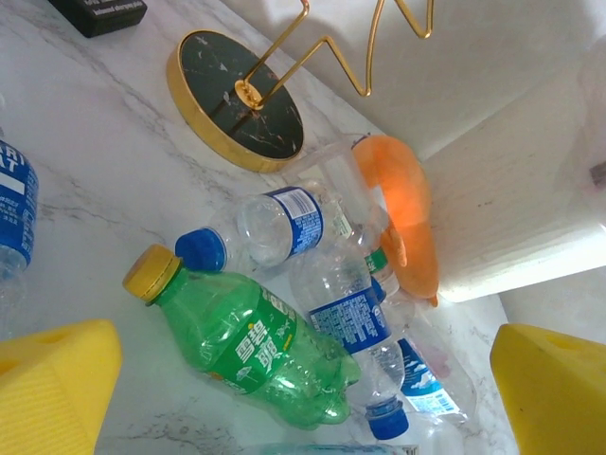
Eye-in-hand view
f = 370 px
Depth estimate for the green bottle at x=251, y=346, please. Measure in metres. Number only.
0.203
Can you estimate how far the green bottle at x=251, y=346 is from the spot at pixel x=277, y=315 (metres)? Number only.
0.023
Work out whether the spot at pixel x=277, y=315 or the spot at pixel x=491, y=419 is the more distant one.
spot at pixel x=491, y=419
